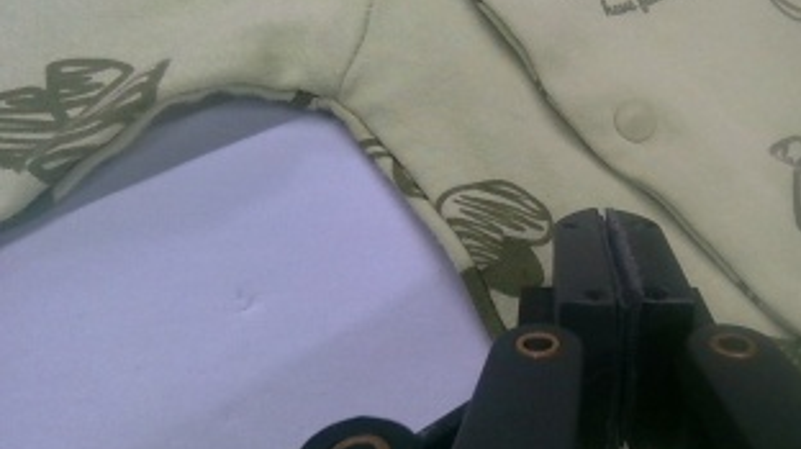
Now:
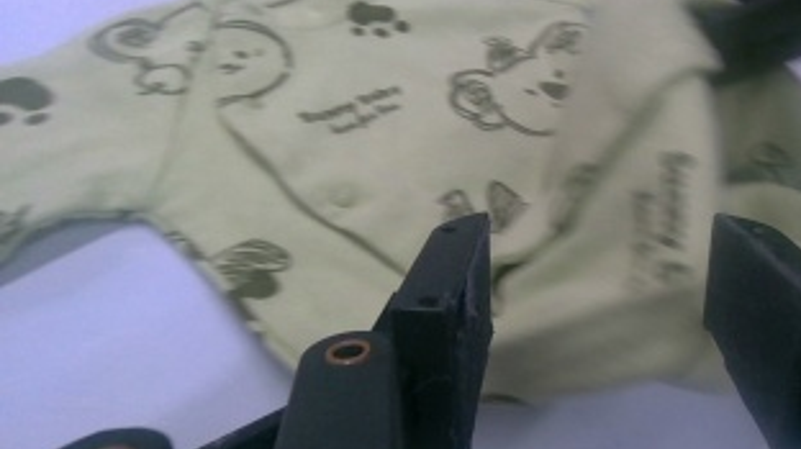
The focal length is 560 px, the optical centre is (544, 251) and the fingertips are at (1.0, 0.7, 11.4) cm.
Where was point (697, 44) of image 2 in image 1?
out of view
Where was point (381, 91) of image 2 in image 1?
out of view
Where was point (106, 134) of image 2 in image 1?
out of view
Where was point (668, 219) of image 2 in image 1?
out of view
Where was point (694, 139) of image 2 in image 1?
out of view
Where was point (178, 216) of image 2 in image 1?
[381, 115]
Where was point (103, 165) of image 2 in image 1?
[275, 12]
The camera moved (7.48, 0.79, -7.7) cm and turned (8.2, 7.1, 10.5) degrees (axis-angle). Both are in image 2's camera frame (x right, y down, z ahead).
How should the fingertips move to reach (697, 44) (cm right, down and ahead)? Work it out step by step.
Match in image 1: out of view, so can't triangulate
Depth ≈ 15.1 cm
Right of the camera = (x - centre x) * depth / focal length = (697 - 544) * 15.1 / 560 = 4.1 cm
Down from the camera = (y - centre y) * depth / focal length = (44 - 251) * 15.1 / 560 = -5.6 cm
From the fingertips = (right, down, depth) - fingertips = (4.1, -5.6, 15.1) - (1.0, 0.7, 11.4) = (3.1, -6.3, 3.7) cm
Between the fingers? no
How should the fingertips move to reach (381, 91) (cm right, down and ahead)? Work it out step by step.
Match in image 1: out of view, so can't triangulate
Depth ≈ 25.2 cm
Right of the camera = (x - centre x) * depth / focal length = (381 - 544) * 25.2 / 560 = -7.3 cm
Down from the camera = (y - centre y) * depth / focal length = (91 - 251) * 25.2 / 560 = -7.2 cm
From the fingertips = (right, down, depth) - fingertips = (-7.3, -7.2, 25.2) - (1.0, 0.7, 11.4) = (-8.3, -7.9, 13.8) cm
Between the fingers? no
